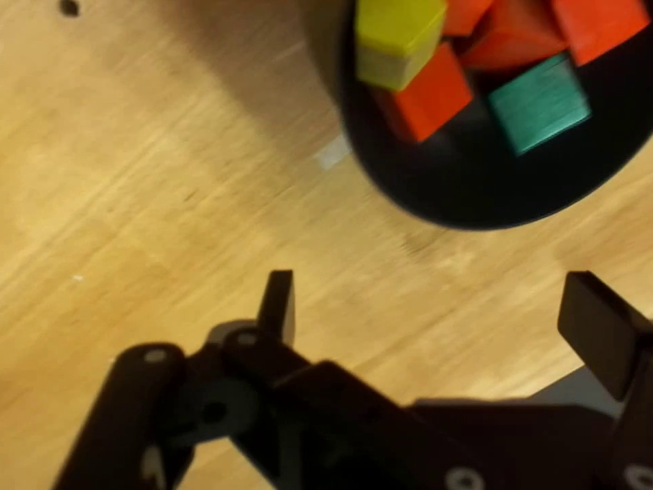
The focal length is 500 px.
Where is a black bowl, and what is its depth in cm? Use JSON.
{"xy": [491, 198], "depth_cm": 27.7}
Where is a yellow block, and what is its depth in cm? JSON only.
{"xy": [399, 34], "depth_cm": 20.5}
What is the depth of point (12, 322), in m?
0.330
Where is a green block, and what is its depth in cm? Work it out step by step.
Pixel: (539, 102)
Opposite edges: (523, 72), (557, 135)
Apparent size = √((557 - 523)² + (135 - 72)²) = 72 px
True size ≈ 3.8 cm
Depth = focal length × true size / apparent size = 500 × 3.8 / 72 = 26.4 cm
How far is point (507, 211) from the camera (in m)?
0.268
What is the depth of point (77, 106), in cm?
26.6
